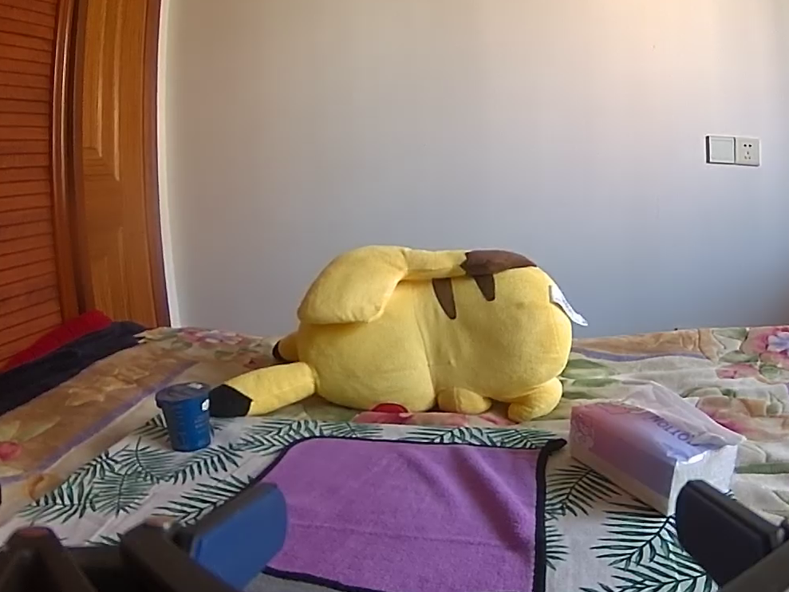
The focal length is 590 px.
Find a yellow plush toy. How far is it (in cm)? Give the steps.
Pixel: (456, 330)
Opposite edges: (395, 403), (398, 247)
Span in pixels = √((398 - 395)² + (403 - 247)²) = 156 px
True span ≈ 20.8 cm
Depth = focal length × true span / span in pixels = 590 × 20.8 / 156 = 78.7 cm
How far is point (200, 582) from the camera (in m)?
0.069
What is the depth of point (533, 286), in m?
0.768
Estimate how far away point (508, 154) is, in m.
1.666
